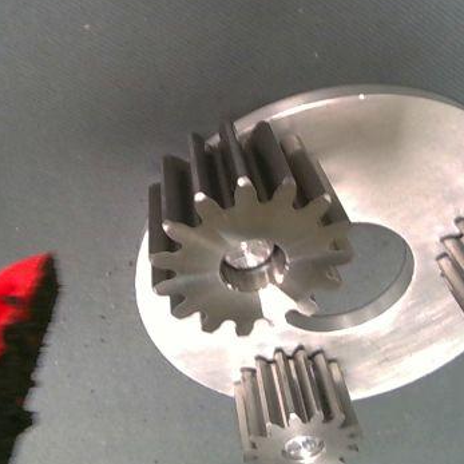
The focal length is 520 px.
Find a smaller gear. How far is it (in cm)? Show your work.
Position in the image: (298, 427)
Edges: (238, 422), (351, 402)
Size in pixels = √((351 - 238)² + (422 - 402)²) = 115 px
Physical size ≈ 4.3 cm
Depth = focal length · physical size / size in pixels = 520 · 4.3 / 115 = 19.4 cm
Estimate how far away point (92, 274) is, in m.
0.178
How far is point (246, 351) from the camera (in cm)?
19.9
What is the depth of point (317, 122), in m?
0.146
